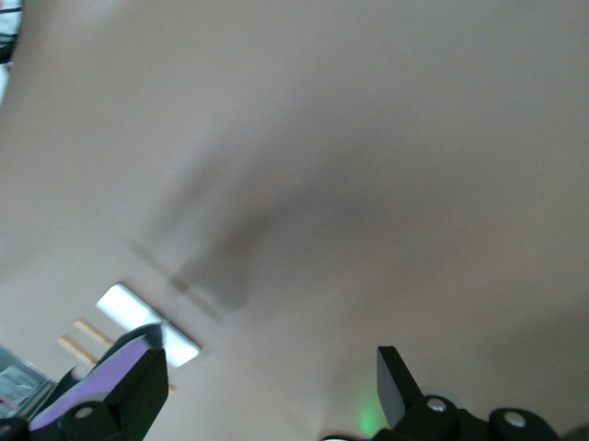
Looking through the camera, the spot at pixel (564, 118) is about 39.6cm away.
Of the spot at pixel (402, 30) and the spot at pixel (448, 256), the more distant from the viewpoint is the spot at pixel (448, 256).
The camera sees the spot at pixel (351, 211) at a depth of 52.6cm.
